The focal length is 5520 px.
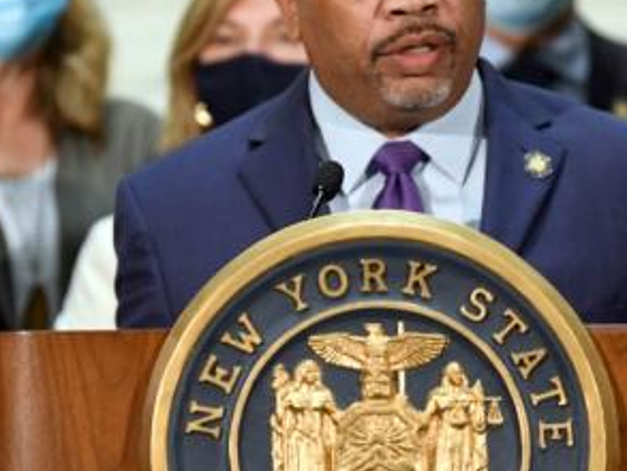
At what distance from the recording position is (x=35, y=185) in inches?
394

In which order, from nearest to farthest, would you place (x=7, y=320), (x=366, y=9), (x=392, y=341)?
(x=392, y=341), (x=366, y=9), (x=7, y=320)

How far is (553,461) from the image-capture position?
4.76 meters

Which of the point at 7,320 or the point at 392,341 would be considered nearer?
the point at 392,341

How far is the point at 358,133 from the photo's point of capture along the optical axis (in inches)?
230

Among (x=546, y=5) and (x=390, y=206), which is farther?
(x=546, y=5)

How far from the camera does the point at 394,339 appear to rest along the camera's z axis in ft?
15.6

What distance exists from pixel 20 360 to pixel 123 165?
5261 mm

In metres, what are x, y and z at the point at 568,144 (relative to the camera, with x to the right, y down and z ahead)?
(0.27, -0.10, 5.90)

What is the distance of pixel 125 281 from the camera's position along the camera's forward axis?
5856 mm

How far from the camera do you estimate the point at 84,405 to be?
4892 mm

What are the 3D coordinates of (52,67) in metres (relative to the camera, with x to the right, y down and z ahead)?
(-0.49, -0.32, 10.40)

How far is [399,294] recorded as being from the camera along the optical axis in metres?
4.80

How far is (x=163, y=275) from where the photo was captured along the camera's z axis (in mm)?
5781

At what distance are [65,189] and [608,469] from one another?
5328mm

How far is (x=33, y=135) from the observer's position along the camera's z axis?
10.2 m

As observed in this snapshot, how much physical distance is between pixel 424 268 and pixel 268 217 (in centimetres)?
103

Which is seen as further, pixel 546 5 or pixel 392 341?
pixel 546 5

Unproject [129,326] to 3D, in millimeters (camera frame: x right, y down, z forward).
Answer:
(-193, 95, 5786)

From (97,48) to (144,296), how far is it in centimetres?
464

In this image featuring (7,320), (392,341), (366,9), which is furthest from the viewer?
(7,320)

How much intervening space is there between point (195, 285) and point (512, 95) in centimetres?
47

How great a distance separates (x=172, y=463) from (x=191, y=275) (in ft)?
3.26
